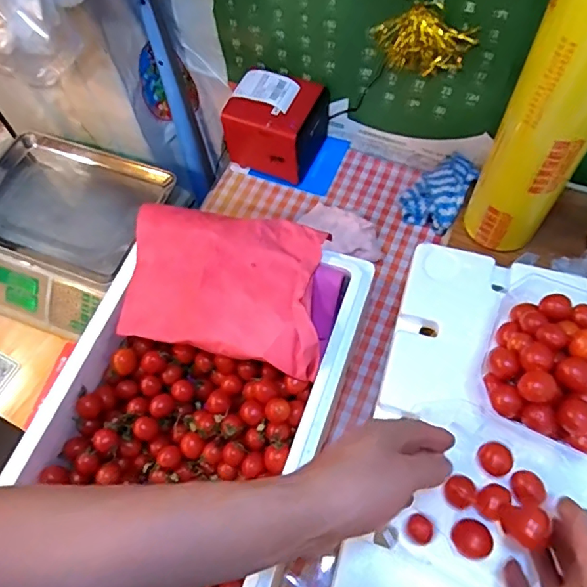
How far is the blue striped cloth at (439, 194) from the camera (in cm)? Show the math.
Opposite edges: (457, 152), (415, 225)
Actual span ≈ 12.8 cm
Span in pixels = sqrt((457 - 415)^2 + (225 - 152)^2) = 84 px
Focal length ≈ 510 px
Distance from the camera = focal length * actual span / span in pixels = 510 * 12.8 / 84 = 77.7 cm
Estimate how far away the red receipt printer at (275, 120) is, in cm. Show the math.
Opposite edges: (224, 106), (324, 140)
Actual span ≈ 16.7 cm
Span in pixels = sqrt((324 - 224)^2 + (140 - 106)^2) = 106 px
Distance from the camera = focal length * actual span / span in pixels = 510 * 16.7 / 106 = 80.3 cm
